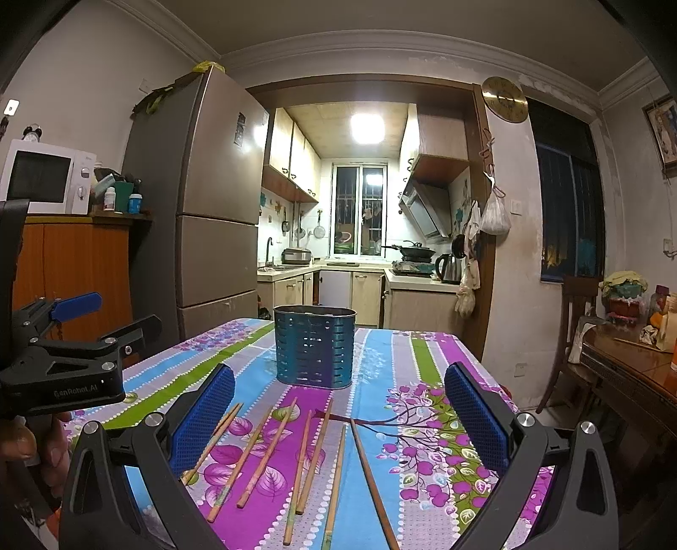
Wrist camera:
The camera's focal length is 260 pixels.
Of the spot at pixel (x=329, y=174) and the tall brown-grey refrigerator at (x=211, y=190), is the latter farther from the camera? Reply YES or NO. NO
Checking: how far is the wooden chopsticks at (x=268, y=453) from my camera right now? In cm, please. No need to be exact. Roughly 27 centimetres.
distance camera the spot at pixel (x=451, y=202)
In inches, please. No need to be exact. Around 80 inches.
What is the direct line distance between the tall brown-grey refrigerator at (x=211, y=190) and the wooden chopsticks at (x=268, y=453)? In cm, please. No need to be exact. About 99 centimetres, straight-line.
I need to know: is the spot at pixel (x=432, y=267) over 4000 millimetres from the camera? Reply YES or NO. NO
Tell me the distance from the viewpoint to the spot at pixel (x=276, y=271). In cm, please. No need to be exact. Approximately 209 centimetres.
